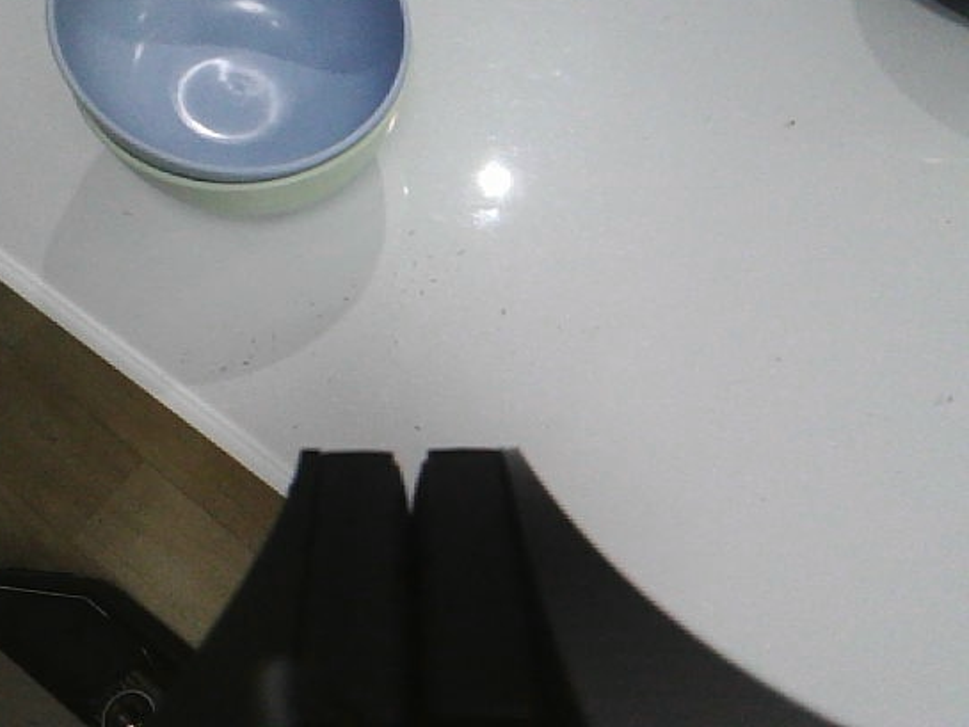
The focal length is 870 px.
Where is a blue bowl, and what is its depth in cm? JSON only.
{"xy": [228, 23], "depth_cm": 39.0}
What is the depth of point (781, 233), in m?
0.365
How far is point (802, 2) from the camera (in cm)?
42.2
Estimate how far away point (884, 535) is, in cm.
31.2
